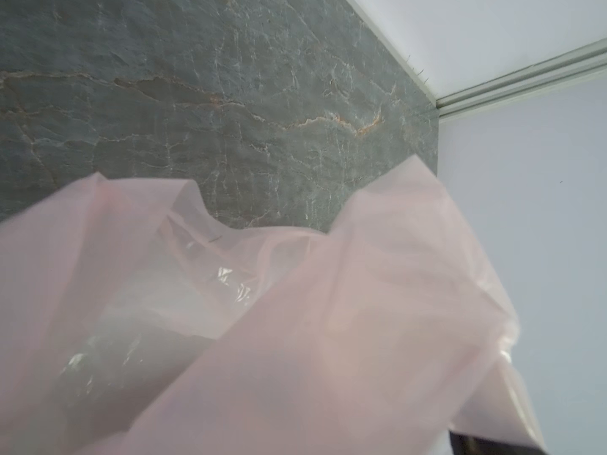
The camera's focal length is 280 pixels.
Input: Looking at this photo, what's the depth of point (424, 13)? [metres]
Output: 0.423 m
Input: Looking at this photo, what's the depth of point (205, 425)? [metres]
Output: 0.088 m
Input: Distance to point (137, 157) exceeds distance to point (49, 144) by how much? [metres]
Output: 0.030 m
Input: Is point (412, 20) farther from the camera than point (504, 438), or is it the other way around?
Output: Point (412, 20)
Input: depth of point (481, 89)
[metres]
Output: 0.551 m
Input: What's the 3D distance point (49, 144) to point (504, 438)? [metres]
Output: 0.239 m
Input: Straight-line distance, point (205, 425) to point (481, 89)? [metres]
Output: 0.675 m
